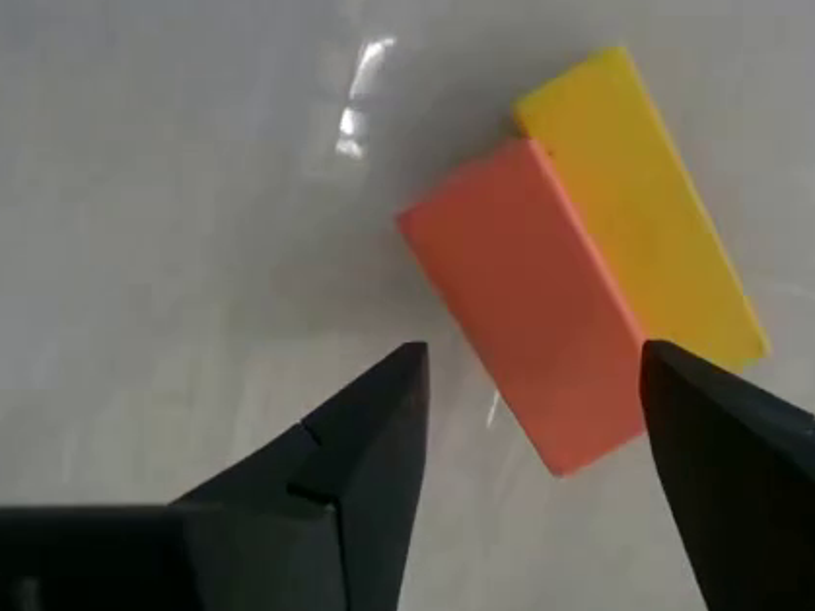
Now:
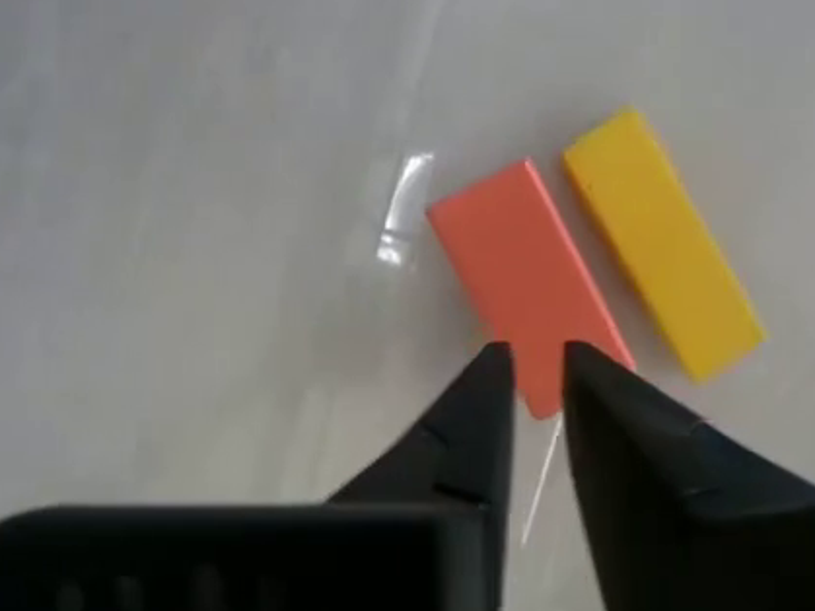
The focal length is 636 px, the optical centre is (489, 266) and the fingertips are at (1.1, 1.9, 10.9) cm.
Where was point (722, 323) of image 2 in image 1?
[721, 331]
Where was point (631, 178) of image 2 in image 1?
[612, 139]
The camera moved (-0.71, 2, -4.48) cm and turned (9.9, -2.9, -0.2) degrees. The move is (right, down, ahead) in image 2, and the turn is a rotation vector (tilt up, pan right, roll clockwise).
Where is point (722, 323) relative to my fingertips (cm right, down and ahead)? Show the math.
In image 1: (721, 331)
Lens distortion: small
Corrected for the turn = (721, 331) rotated by (-9.9, 2.9, 0.2) degrees = (767, 449)
Shift in y = 449 - 323 = 126 px
Pixels from centre = 449 - 266 = 183 px
Depth = (focal length × move down - pixels from centre × move ahead) / shift = (636 × 2 - 183 × (-4.48)) / 126 = (1272 - (-819.84)) / 126 = 2091.84 / 126 = 16.6 cm
Right of the camera = (x - centre x) × depth / focal length = (722 - 489) × 16.6 / 636 = 6.1 cm
Down from the camera = (y - centre y) × depth / focal length = (323 - 266) × 16.6 / 636 = 1.5 cm
From the fingertips = (right, down, depth) - fingertips = (6.1, 1.5, 16.6) - (1.1, 1.9, 10.9) = (5.0, -0.4, 5.7) cm
Would the fingertips close on that exact spot? no
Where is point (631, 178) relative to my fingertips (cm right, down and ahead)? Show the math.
In image 1: (612, 139)
Lens distortion: small
Corrected for the turn = (612, 139) rotated by (-9.9, 2.9, 0.2) degrees = (643, 250)
Shift in y = 250 - 178 = 72 px
Pixels from centre = 250 - 266 = -16 px
Depth = (focal length × move down - pixels from centre × move ahead) / shift = (636 × 2 - (-16) × (-4.48)) / 72 = (1272 - 71.68) / 72 = 1200.32 / 72 = 16.7 cm
Right of the camera = (x - centre x) × depth / focal length = (631 - 489) × 16.7 / 636 = 3.7 cm
Down from the camera = (y - centre y) × depth / focal length = (178 - 266) × 16.7 / 636 = -2.3 cm
From the fingertips = (right, down, depth) - fingertips = (3.7, -2.3, 16.7) - (1.1, 1.9, 10.9) = (2.6, -4.2, 5.8) cm
Would the fingertips close on that exact spot? no
